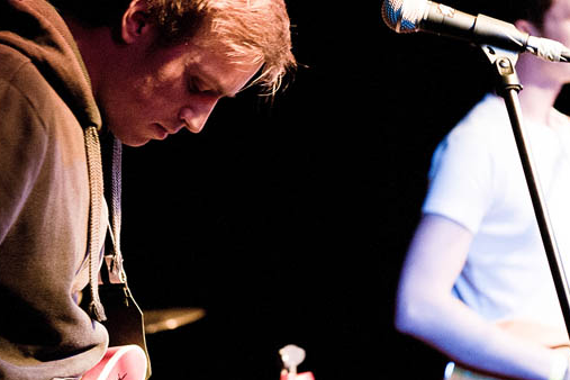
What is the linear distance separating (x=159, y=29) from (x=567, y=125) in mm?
1648

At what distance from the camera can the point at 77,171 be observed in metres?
1.29

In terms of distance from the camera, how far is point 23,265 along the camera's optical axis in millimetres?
1202

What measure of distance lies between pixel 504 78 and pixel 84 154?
0.84 meters

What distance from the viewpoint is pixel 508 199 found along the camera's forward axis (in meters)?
2.22

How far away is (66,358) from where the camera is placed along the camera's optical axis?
1.40 m

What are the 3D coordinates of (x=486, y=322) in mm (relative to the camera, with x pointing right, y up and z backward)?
(621, -407, -2093)

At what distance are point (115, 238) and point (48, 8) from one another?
65 centimetres

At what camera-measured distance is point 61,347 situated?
1366 millimetres

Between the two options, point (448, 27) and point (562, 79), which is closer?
point (448, 27)

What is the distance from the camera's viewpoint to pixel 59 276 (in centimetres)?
126

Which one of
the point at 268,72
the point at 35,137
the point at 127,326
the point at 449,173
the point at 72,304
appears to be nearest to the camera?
the point at 35,137

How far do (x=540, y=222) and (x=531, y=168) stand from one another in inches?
4.1

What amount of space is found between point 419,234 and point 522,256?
1.10 feet

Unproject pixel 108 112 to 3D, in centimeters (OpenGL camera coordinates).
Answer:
(-39, 17, -151)

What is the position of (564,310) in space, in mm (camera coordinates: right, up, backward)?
(515, -222, -1246)

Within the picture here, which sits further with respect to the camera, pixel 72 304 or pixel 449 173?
pixel 449 173

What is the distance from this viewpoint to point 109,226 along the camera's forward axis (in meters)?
1.79

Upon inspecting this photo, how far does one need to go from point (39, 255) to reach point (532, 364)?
1.45 metres

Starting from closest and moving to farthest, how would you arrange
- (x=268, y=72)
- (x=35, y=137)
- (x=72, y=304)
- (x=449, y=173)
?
(x=35, y=137) → (x=72, y=304) → (x=268, y=72) → (x=449, y=173)

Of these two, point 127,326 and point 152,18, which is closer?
point 152,18

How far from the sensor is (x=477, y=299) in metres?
2.17

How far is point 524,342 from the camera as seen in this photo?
6.66ft
